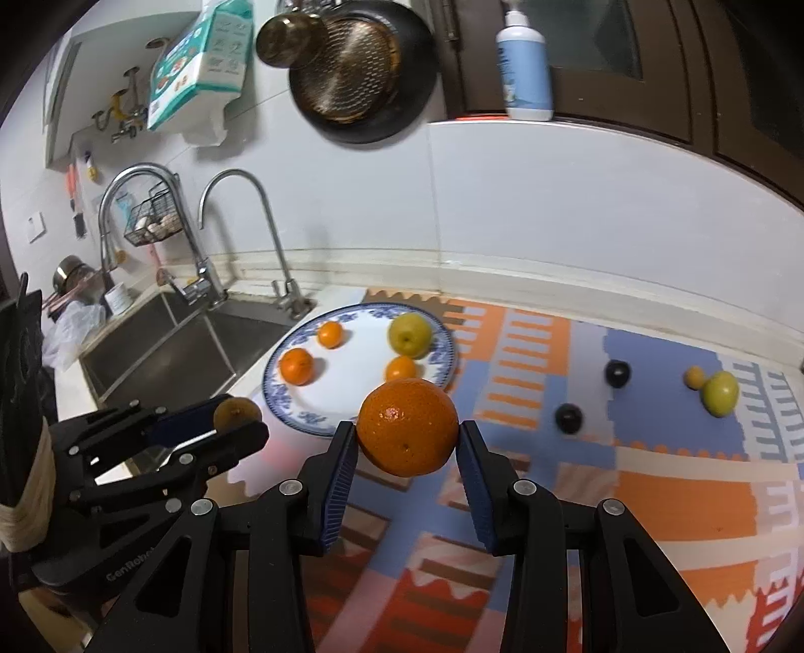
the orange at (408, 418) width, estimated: 3.9 centimeters
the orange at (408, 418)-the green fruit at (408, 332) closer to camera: the orange
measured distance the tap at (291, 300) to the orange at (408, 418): 41.6 centimeters
